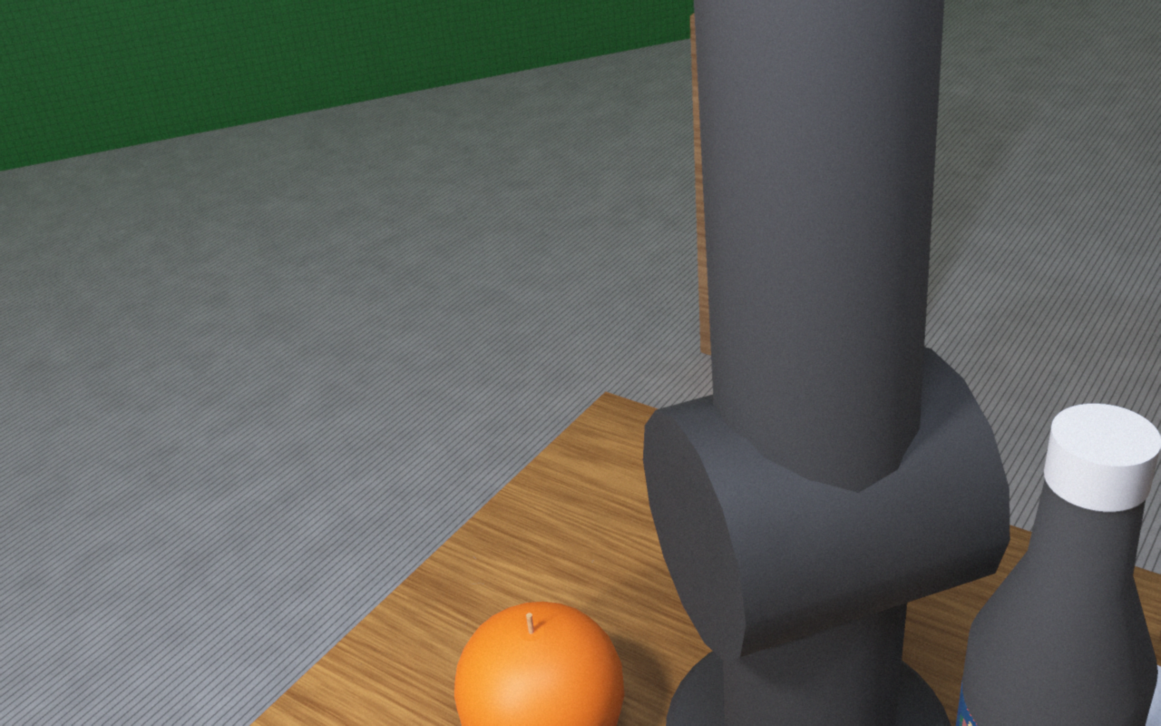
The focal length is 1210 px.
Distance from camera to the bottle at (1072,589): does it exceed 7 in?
yep
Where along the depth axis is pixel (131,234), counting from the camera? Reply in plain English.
Pixel (131,234) sits 100.2 in from the camera.
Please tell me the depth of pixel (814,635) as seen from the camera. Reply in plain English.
The z-distance from the camera to pixel (814,635) is 17.2 in.
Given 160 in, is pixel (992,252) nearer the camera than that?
yep
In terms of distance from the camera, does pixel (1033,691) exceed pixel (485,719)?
nope
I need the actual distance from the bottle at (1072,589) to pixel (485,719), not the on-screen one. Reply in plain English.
Between the bottle at (1072,589) and pixel (485,719), the distance is 10.0 in.
